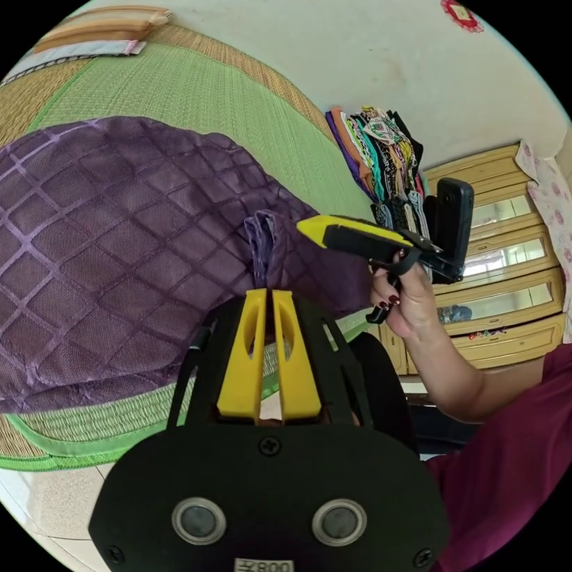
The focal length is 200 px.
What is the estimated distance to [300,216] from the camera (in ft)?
1.29

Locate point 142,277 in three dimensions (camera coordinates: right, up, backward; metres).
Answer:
(-0.143, 0.011, -0.163)

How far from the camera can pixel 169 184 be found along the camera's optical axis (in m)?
0.20

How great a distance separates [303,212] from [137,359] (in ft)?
1.26

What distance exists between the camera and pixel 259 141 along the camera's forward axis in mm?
421

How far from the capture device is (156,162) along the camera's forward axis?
18.1 cm

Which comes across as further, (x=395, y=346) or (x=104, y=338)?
(x=395, y=346)

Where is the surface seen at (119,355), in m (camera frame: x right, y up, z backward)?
(-0.142, -0.057, -0.121)

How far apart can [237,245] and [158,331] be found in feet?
0.49

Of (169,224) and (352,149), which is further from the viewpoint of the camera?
(352,149)

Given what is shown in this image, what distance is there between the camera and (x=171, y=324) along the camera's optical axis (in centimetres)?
17.1

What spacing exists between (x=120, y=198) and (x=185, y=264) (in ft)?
0.35

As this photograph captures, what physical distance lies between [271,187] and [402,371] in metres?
2.75

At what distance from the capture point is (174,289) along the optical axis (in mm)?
187

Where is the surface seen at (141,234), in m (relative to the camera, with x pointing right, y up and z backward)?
(-0.150, 0.057, -0.167)

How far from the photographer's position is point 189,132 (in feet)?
0.70

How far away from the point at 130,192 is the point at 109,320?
0.14m

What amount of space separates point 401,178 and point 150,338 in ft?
4.48

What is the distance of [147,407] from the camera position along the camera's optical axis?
0.15m

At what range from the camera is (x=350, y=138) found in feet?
3.11

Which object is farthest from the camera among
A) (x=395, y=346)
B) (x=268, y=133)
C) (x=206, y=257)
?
(x=395, y=346)

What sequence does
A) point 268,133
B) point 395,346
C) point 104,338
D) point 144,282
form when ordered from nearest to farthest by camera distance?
point 104,338
point 144,282
point 268,133
point 395,346

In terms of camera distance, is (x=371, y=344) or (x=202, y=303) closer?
(x=202, y=303)
